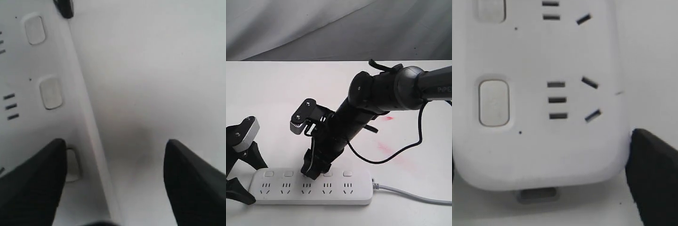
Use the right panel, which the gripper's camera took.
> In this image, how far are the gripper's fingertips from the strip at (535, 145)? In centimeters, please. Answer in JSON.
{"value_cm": 1.4}
